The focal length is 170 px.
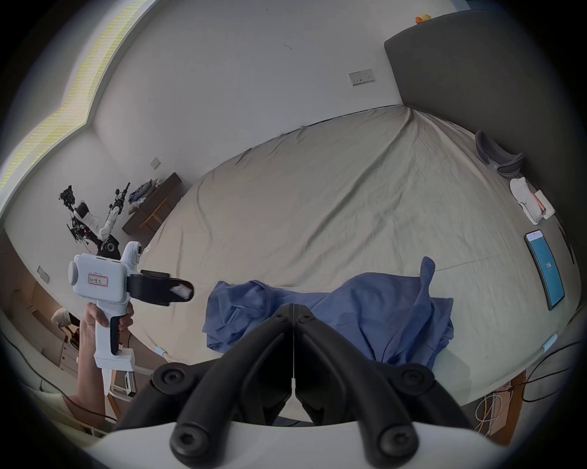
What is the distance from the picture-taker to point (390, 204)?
0.343 m

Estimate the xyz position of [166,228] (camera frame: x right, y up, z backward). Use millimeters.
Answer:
(-877, 46, -993)

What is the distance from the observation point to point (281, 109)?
3.604 feet

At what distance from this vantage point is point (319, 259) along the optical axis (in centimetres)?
33.1

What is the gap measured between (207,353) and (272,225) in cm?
35.7

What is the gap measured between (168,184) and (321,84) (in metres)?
1.742

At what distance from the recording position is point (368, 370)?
47 mm

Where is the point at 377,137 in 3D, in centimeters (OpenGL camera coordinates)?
(34.4, 39.7, -58.4)

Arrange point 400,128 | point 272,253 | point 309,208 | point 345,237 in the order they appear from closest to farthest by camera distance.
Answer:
point 345,237, point 272,253, point 309,208, point 400,128

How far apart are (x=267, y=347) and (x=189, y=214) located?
1.055 m

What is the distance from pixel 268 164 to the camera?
2.816ft

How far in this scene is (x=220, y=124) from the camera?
3.943 feet

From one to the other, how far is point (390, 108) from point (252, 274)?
1303 mm

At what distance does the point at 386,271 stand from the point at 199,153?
1793 millimetres

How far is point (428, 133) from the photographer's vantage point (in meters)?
0.466

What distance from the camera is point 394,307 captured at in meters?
0.173

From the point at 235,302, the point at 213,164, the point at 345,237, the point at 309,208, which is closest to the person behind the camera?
the point at 235,302

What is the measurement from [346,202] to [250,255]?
0.272 metres

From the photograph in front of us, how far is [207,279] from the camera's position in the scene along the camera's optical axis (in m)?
0.436

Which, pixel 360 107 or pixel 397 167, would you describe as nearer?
pixel 397 167

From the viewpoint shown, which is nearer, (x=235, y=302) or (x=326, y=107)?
(x=235, y=302)

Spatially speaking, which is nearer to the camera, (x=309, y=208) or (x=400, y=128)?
(x=309, y=208)

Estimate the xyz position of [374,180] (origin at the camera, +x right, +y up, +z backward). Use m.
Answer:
(0.218, 0.145, -0.417)
